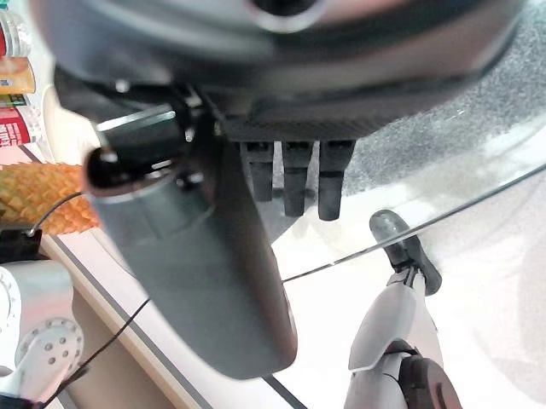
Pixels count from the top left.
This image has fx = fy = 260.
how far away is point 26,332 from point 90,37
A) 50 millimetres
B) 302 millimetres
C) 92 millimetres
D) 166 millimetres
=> B
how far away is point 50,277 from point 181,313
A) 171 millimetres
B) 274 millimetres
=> B
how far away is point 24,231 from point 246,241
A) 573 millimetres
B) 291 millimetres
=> B
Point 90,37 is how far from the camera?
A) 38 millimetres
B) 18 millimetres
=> A
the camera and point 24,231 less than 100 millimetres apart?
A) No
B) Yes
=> A
